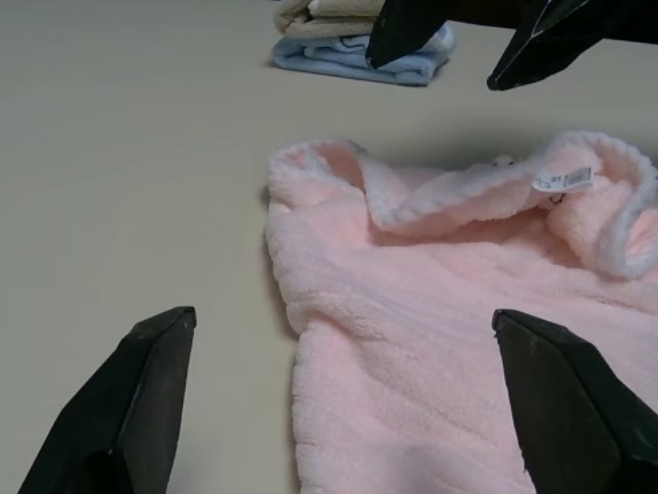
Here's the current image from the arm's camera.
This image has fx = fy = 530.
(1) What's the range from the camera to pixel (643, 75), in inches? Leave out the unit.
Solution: 21.9
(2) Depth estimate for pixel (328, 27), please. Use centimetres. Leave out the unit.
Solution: 50.4
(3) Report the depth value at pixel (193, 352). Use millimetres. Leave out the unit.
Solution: 214
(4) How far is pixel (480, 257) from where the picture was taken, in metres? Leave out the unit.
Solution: 0.259
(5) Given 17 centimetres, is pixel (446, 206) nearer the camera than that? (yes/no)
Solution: no
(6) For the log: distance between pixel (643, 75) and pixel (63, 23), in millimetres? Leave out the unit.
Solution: 714
